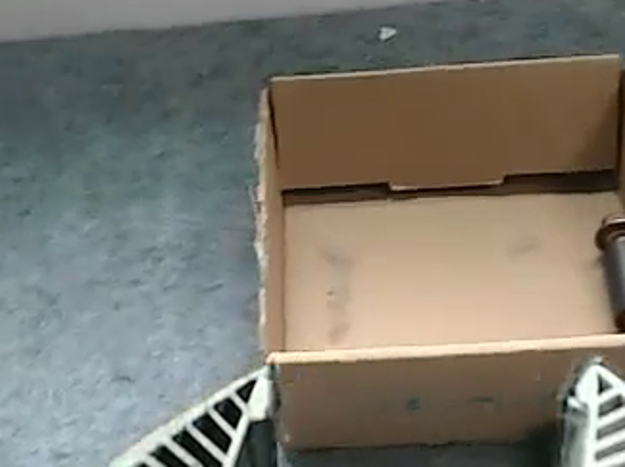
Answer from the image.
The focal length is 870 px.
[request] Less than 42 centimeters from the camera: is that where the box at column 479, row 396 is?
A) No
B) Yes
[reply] B
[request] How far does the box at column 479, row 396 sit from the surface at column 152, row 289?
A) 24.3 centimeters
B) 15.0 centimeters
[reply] B
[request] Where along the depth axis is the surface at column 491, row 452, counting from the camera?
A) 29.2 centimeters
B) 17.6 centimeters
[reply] A
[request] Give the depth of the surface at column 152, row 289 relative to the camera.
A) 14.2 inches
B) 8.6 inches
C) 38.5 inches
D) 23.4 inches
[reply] A
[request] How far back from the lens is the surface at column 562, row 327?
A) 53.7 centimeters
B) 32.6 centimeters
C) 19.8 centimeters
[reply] B
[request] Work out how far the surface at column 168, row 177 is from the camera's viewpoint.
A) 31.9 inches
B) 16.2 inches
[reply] B
